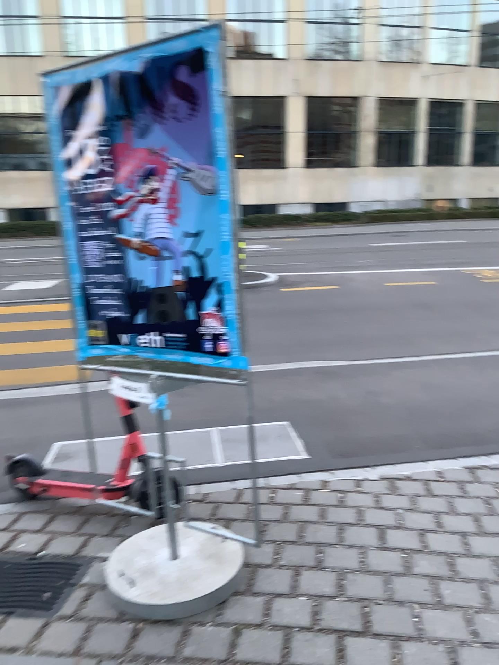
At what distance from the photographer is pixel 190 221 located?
2.08m

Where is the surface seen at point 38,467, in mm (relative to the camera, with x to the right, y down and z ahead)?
(-1319, 897, 3473)

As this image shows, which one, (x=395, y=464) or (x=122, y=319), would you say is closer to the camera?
(x=122, y=319)

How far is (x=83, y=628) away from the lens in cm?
221

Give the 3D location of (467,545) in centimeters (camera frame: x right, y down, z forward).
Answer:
(105, 105, 263)

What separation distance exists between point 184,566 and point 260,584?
1.12 ft

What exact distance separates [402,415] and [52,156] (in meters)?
3.20

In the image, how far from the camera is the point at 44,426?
4141 millimetres

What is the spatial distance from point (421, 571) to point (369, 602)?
0.34 m

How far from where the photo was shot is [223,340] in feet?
7.03

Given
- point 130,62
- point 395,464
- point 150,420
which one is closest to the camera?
point 130,62

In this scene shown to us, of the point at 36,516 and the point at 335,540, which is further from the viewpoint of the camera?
the point at 36,516

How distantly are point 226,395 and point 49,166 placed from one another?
2.64 meters

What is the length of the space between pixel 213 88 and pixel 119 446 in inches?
110

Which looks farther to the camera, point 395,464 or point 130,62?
point 395,464

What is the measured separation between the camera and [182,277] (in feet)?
7.07

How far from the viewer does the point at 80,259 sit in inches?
95.0

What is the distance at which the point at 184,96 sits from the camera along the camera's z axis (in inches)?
78.6

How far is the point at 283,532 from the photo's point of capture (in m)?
2.80

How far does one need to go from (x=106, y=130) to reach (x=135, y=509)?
199cm

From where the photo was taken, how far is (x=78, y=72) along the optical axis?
222 centimetres

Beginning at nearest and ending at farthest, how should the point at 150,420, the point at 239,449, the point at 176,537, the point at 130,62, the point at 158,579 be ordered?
the point at 130,62 < the point at 158,579 < the point at 176,537 < the point at 239,449 < the point at 150,420

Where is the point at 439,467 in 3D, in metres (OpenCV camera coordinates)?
(1.20, 0.90, 3.48)
